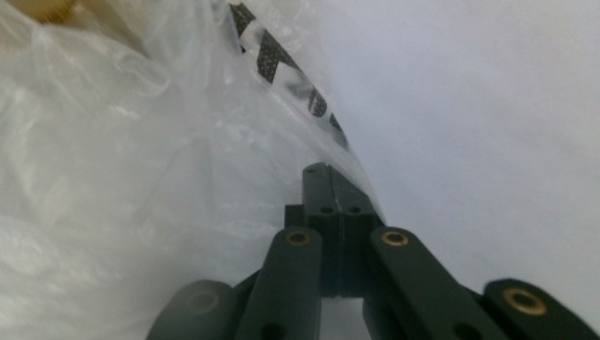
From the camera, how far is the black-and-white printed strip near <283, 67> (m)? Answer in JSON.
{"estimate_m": 0.176}
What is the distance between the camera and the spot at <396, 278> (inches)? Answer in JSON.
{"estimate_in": 2.3}
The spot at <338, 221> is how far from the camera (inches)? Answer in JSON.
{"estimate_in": 3.1}
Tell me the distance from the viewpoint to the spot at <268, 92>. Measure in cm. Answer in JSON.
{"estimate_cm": 17.3}
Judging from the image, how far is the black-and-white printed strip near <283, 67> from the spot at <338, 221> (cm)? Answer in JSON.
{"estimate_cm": 12.2}
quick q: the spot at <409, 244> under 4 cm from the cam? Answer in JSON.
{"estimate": false}
